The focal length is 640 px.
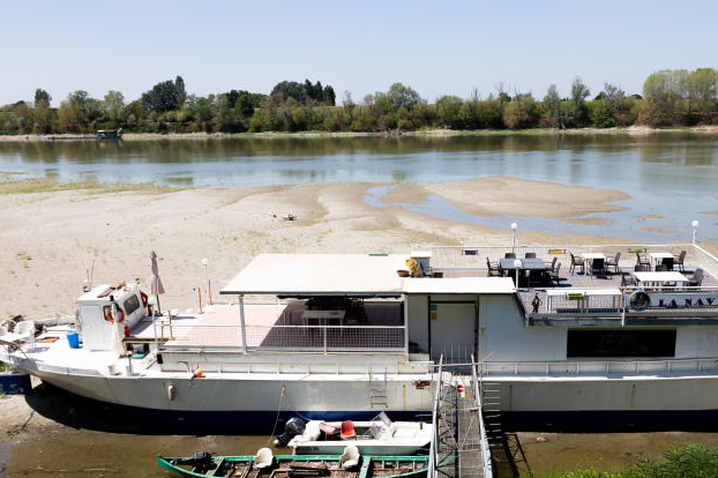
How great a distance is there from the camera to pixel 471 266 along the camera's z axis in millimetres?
18385

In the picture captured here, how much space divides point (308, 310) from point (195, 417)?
400cm

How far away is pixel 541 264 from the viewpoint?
16.7 meters

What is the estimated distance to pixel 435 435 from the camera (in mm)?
12561

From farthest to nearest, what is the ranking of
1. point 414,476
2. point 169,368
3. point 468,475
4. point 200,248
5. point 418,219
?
point 418,219 → point 200,248 → point 169,368 → point 414,476 → point 468,475

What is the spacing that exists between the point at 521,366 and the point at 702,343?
15.5 ft

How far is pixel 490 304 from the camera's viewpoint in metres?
15.8

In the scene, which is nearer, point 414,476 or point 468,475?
point 468,475

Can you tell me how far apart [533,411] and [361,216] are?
31055 mm

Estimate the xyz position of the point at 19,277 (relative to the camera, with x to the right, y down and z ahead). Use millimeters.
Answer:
(-15474, 1860, 31329)

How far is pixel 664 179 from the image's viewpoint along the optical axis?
6172cm

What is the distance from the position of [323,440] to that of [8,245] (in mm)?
29707

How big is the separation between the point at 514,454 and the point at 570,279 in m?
5.24

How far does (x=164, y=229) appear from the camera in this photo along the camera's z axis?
139 ft

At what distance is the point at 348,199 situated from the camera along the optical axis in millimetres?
54380

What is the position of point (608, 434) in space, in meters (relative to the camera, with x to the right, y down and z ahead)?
(6.46, 5.06, 15.76)

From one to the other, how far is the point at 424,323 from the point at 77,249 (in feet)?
87.5

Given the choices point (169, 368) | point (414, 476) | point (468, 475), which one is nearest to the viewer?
point (468, 475)

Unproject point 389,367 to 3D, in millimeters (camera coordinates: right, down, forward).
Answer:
(790, 3283, 16190)

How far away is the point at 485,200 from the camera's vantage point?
53.3 metres

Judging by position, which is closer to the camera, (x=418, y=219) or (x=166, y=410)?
(x=166, y=410)

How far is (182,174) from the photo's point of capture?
7689 cm

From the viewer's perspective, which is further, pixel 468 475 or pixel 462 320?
pixel 462 320
